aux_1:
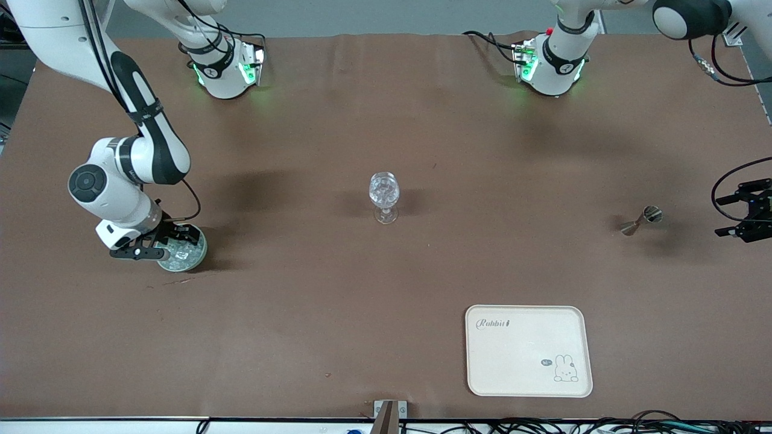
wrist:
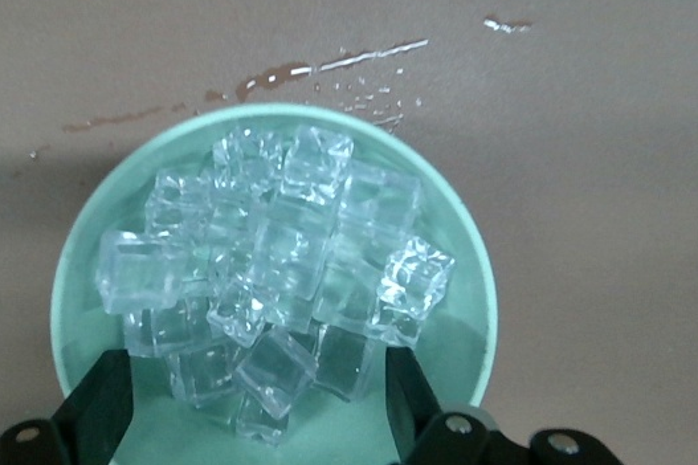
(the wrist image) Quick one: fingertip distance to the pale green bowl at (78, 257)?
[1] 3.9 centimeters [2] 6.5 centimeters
[2] 6.5 centimeters
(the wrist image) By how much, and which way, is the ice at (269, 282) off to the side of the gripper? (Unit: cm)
Right: 0.3 centimeters.
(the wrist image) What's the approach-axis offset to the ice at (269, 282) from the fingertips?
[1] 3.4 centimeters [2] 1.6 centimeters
[2] 1.6 centimeters
